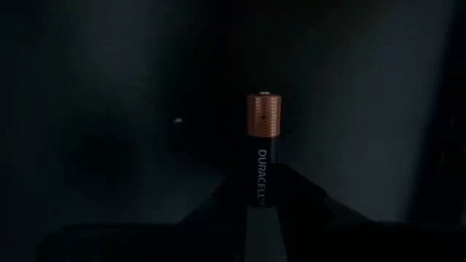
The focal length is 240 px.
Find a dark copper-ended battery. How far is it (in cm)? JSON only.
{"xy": [264, 102], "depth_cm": 9.5}
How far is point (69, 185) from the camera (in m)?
0.105
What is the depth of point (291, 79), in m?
0.111
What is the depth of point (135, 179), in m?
0.110
